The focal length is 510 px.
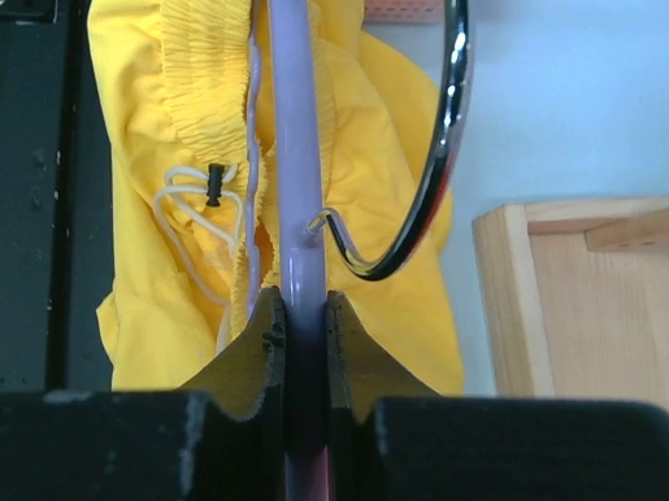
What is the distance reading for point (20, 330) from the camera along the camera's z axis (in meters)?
0.327

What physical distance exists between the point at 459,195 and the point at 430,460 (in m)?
0.387

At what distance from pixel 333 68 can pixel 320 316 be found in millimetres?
201

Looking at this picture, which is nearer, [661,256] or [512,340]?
[512,340]

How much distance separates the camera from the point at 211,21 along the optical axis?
0.231 m

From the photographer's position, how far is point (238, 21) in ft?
0.747

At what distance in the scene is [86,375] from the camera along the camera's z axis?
0.337m

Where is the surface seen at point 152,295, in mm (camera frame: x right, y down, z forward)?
(-103, 25, 282)

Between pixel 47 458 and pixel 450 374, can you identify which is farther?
pixel 450 374

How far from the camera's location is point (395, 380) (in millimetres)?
85

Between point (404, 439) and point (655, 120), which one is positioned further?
point (655, 120)

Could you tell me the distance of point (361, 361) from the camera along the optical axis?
0.094m

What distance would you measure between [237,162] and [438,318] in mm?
169

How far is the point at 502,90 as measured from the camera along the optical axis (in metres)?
0.433

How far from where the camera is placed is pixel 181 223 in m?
0.299

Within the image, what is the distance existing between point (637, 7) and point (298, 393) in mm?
532

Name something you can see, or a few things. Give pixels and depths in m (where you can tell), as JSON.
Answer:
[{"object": "hanger", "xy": [289, 125]}, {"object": "drawstring", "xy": [211, 184], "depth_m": 0.281}, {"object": "silver hook", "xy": [451, 86]}]

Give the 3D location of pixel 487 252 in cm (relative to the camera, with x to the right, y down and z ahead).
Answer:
(11.4, 0.1, 38.3)
